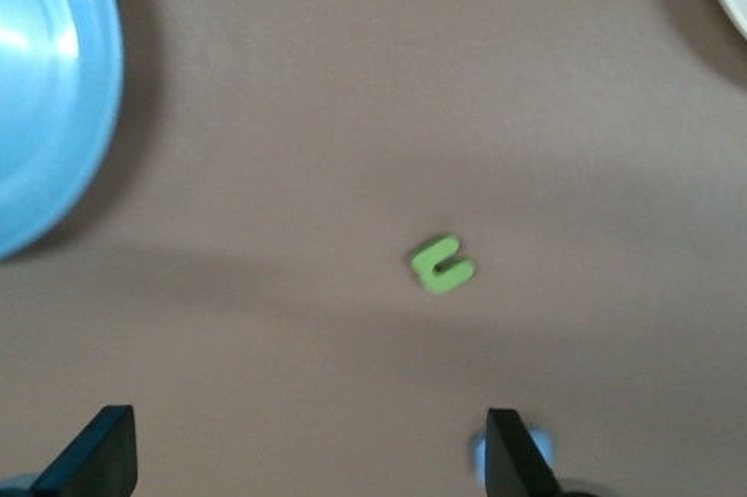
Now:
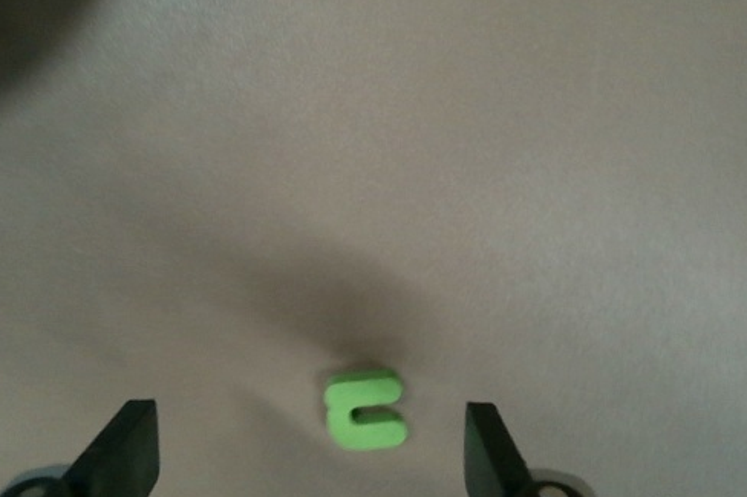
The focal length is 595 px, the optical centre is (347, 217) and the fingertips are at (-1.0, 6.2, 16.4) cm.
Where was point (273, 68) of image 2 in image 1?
[290, 82]
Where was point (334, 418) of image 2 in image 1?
[424, 277]
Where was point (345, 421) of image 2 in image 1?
[432, 276]
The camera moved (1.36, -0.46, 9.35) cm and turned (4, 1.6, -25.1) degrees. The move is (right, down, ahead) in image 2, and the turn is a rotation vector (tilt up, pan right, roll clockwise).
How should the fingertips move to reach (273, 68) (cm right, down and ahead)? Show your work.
In image 1: (290, 82)
Lens distortion: small
Without the rotation = (290, 82) rotated by (-4, -1.6, 25.1) degrees = (328, 109)
Parallax in x = 328 - 273 = 55 px
Pixels from centre = 328 - 347 = -19 px
Depth = (focal length · move right - pixels from centre · move ahead) / parallax = (595 · 1.36 - (-19) · 9.35) / 55 = (809.2 - (-177.65)) / 55 = 986.85 / 55 = 17.9 cm
Right of the camera = (x - centre x) · depth / focal length = (273 - 347) · 17.9 / 595 = -2.2 cm
Down from the camera = (y - centre y) · depth / focal length = (68 - 217) · 17.9 / 595 = -4.5 cm
Offset = (right, down, depth) - fingertips = (-2.2, -4.5, 17.9) - (-1.0, 6.2, 16.4) = (-1.2, -10.7, 1.5) cm
Between the fingers? no
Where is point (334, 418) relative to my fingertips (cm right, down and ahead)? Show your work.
In image 1: (424, 277)
Lens distortion: small
Without the rotation = (424, 277) rotated by (-4, -1.6, 25.1) degrees = (366, 342)
Parallax in y = 342 - 418 = -76 px
Pixels from centre = 342 - 217 = 125 px
Depth = (focal length · move down - pixels from centre · move ahead) / parallax = (595 · (-0.46) - 125 · 9.35) / (-76) = (-273.7 - 1168.75) / (-76) = -1442.45 / (-76) = 19.0 cm
Right of the camera = (x - centre x) · depth / focal length = (334 - 347) · 19.0 / 595 = -0.4 cm
Down from the camera = (y - centre y) · depth / focal length = (418 - 217) · 19.0 / 595 = 6.4 cm
Offset = (right, down, depth) - fingertips = (-0.4, 6.4, 19.0) - (-1.0, 6.2, 16.4) = (0.6, 0.2, 2.6) cm
Between the fingers? no
